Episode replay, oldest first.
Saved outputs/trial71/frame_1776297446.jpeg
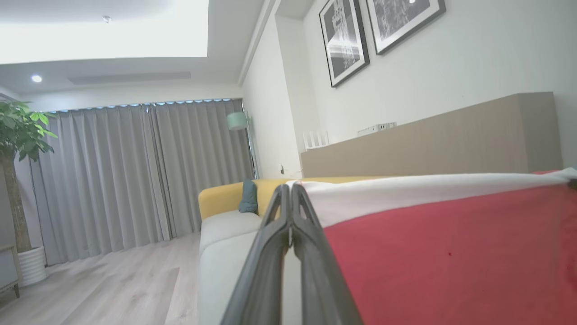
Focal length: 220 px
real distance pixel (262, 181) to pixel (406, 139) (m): 1.78
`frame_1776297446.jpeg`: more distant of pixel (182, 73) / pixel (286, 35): pixel (182, 73)
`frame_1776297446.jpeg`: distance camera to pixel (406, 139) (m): 0.95
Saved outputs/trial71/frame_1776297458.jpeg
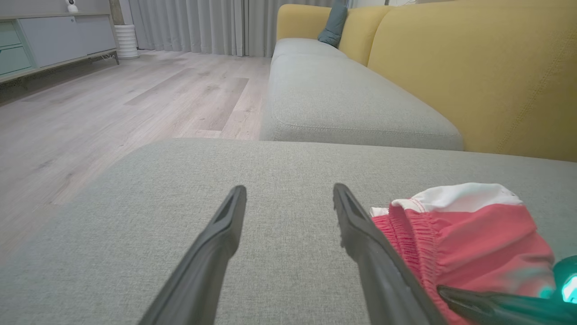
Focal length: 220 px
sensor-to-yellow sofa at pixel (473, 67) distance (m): 0.62
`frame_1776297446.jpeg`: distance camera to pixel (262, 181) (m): 2.51
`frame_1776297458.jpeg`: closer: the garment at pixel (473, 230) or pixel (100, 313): pixel (100, 313)
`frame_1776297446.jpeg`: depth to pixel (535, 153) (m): 0.58
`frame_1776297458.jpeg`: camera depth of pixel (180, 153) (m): 0.35
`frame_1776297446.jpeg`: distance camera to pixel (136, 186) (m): 3.22
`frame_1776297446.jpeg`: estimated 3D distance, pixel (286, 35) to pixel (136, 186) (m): 2.94
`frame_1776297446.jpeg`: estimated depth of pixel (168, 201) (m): 3.38
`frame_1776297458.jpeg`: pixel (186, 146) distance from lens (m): 0.37
